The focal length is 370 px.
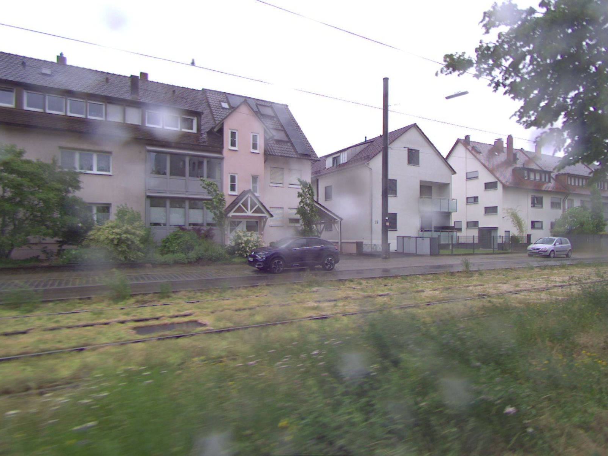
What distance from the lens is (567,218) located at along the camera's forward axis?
36.9 m

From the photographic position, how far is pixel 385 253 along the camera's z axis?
24542mm

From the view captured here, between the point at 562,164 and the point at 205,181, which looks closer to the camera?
the point at 562,164

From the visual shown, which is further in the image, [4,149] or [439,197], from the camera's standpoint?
[439,197]

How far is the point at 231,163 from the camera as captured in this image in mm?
23950

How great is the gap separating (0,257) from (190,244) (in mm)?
7802

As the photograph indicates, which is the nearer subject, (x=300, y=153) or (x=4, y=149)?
(x=4, y=149)

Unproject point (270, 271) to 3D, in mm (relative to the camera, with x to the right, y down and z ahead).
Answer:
(-1418, 1752, 15829)

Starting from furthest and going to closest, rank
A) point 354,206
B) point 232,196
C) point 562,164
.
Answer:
point 354,206 > point 232,196 > point 562,164

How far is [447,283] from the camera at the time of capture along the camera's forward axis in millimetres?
10483

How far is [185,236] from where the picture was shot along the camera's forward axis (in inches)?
781

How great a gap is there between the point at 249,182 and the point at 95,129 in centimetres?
901

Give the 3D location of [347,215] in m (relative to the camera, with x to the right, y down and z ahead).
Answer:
(3.85, -1.05, 33.38)

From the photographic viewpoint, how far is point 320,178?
1473 inches

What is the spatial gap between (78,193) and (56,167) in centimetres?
163

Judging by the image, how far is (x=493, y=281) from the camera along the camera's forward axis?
1132 centimetres

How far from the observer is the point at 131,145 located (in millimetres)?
21753

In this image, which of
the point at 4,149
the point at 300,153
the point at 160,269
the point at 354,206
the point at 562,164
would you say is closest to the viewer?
the point at 562,164

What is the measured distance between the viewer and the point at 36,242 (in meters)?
19.6

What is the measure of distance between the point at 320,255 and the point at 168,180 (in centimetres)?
1069

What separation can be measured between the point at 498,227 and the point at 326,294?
35371 mm

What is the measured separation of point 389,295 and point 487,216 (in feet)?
117

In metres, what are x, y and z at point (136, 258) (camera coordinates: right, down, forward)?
(-7.73, 1.35, 17.43)
